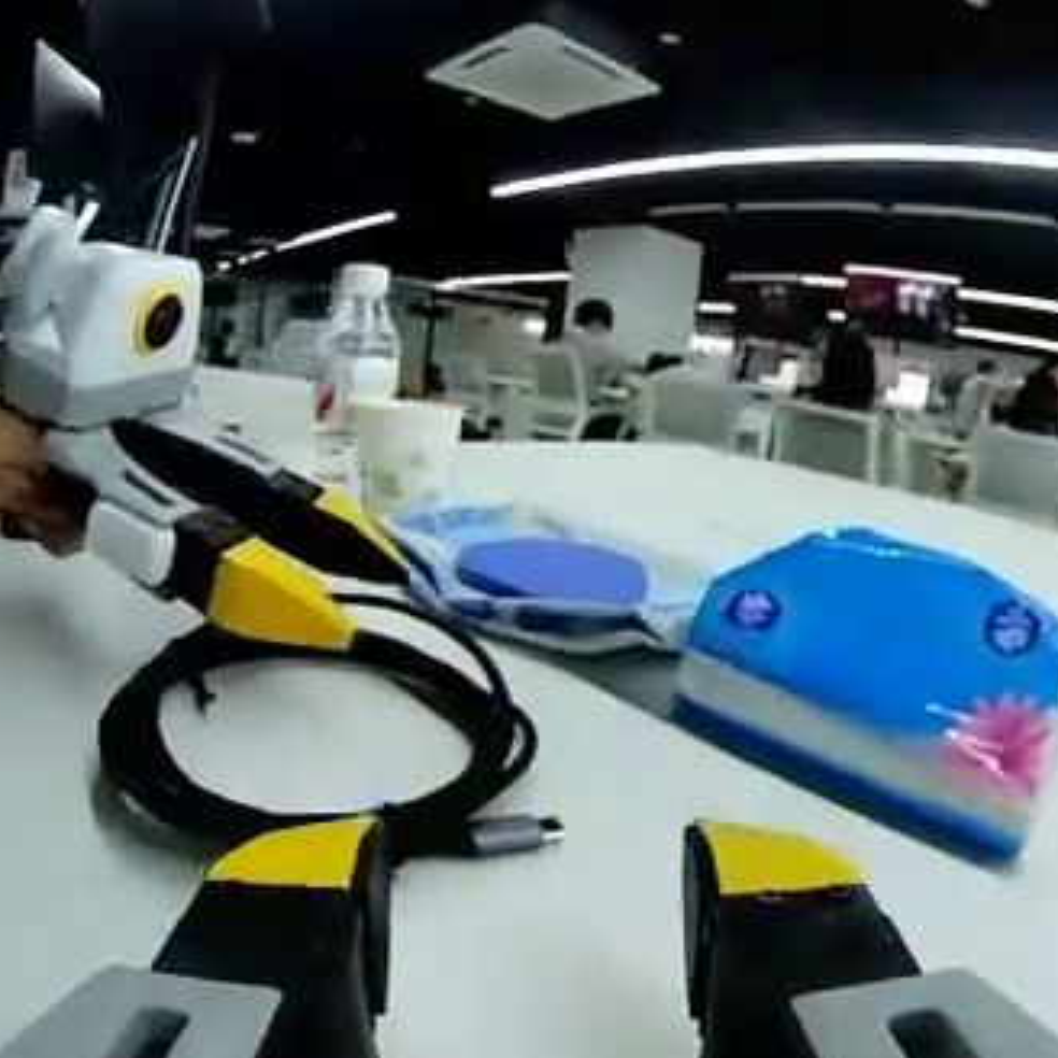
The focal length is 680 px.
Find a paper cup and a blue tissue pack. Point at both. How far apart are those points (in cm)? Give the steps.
Paper cup: pixel (408, 440), depth ≈ 42.3 cm
Blue tissue pack: pixel (872, 666), depth ≈ 18.6 cm
Gap across the image ≈ 20.1 cm
Depth gap = 42.3 - 18.6 = 23.7 cm
Straight-line distance = sqrt(gap across the image^2 + depth gap^2) = sqrt(20.1^2 + 23.7^2) = 31.1 cm
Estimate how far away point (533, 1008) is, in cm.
10.9
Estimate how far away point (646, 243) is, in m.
4.361
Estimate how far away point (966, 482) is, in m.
2.209
